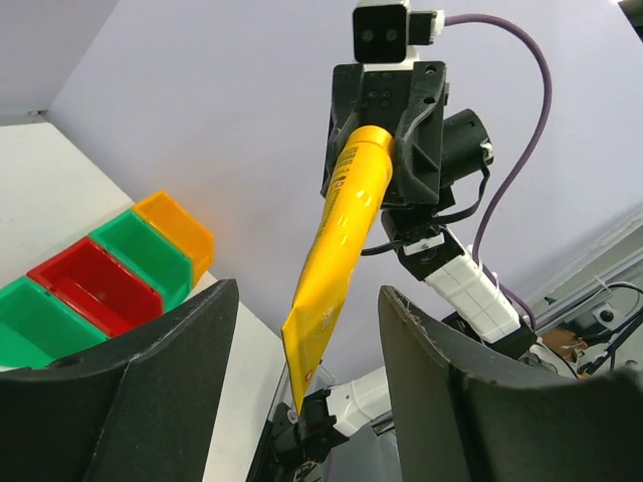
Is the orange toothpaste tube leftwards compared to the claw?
No
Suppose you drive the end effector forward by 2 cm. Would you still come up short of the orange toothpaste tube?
Yes
